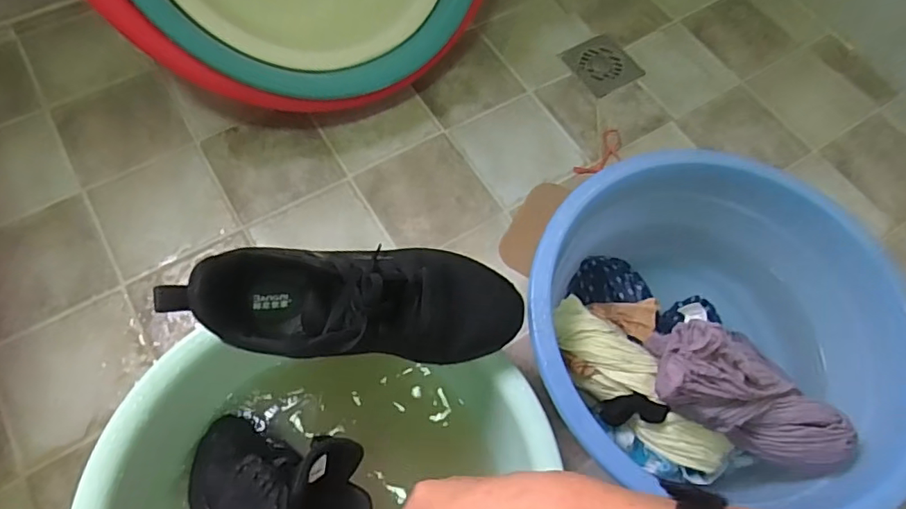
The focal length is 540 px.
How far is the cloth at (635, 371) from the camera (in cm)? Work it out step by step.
Opposite edges: (614, 302), (707, 475)
Actual size across the view ≈ 19.2 cm
Apparent size = √((707 - 614)² + (475 - 302)²) = 196 px
Distance from the camera = focal length × actual size / apparent size = 540 × 19.2 / 196 = 52.9 cm
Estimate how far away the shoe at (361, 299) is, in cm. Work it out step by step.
Opposite edges: (153, 292), (525, 310)
Actual size across the view ≈ 31.1 cm
Apparent size = √((525 - 153)² + (310 - 292)²) = 372 px
Distance from the camera = focal length × actual size / apparent size = 540 × 31.1 / 372 = 45.1 cm
